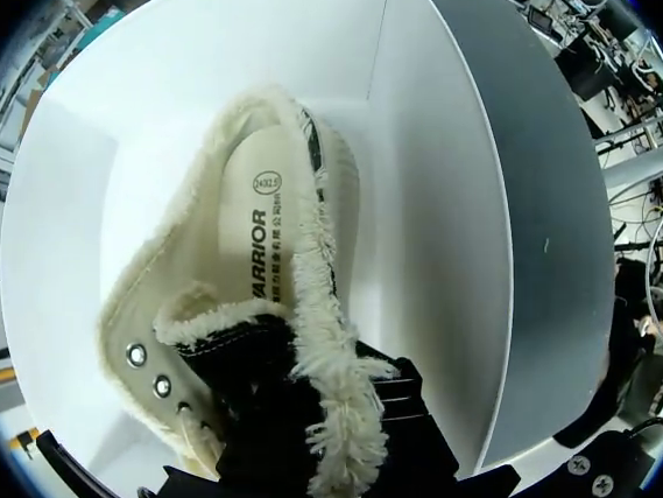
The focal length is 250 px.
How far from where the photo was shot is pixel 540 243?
0.581 ft

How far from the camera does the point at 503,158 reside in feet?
0.60

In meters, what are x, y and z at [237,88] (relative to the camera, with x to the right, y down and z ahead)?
(-0.078, -0.132, 0.160)

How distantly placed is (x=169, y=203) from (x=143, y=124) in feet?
0.34

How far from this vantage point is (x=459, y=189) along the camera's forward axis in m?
0.06

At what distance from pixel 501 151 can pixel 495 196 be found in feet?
0.69

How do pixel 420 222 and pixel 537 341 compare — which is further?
pixel 537 341

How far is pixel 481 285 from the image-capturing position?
49 mm

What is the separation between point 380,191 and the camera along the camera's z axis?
0.17 m

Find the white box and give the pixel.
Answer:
(432, 197)

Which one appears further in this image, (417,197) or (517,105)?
(517,105)

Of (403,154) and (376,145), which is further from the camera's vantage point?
(376,145)

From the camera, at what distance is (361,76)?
0.16m

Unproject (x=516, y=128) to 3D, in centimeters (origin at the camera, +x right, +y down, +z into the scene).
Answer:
(20.0, -13.1, 18.7)

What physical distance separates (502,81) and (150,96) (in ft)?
1.24

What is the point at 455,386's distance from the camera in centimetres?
5.7

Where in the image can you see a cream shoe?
[192,280]

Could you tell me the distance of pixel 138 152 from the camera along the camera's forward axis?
186mm
